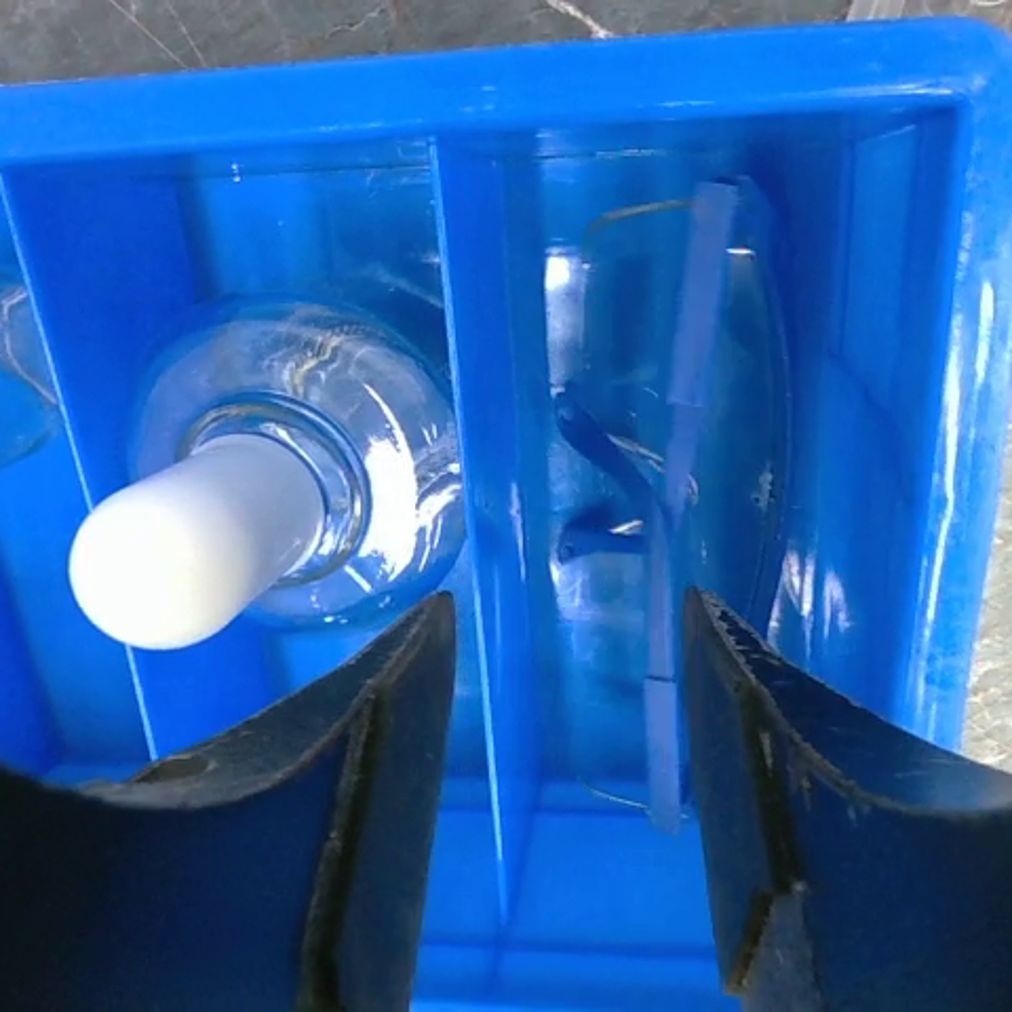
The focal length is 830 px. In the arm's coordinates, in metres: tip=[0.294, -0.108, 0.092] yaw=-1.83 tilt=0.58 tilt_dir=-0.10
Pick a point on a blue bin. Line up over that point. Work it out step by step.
Blue bin: at (140, 199)
Spot straight below the gripper: (600, 495)
Error right in the picture: about -0.103 m
Error up in the picture: about 0.075 m
Picture right, in the arm's axes = (cos(yaw), sin(yaw)) = (cos(-1.83), sin(-1.83)) = (-0.256, -0.967)
Picture up, in the arm's axes = (-sin(yaw), cos(yaw)) = (0.967, -0.256)
Move = error right * picture right + error up * picture up = -0.103 * (-0.256, -0.967) + 0.075 * (0.967, -0.256) = (0.099, 0.080) m
Target = tip + move = (0.294, -0.108) + (0.099, 0.080) = (0.393, -0.028) m
Length of the move = sqrt(0.099^2 + 0.080^2) = 0.127 m
Lined up before the move (within 0.02 m)? 0.127 >= 0.02, so no
